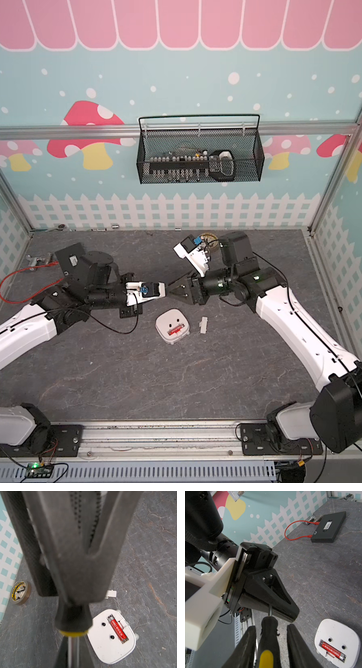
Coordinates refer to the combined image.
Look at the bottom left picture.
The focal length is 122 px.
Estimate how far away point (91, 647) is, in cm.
30.2
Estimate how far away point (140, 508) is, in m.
0.404
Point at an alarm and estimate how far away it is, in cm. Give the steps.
Location: (105, 647)
Edge pixels: (93, 649), (128, 623)
Size in pixels = √((128 - 93)² + (649 - 623)²) = 44 px
True size ≈ 9.1 cm
Distance from the camera = focal length × true size / size in pixels = 122 × 9.1 / 44 = 25.2 cm
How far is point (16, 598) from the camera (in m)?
0.506
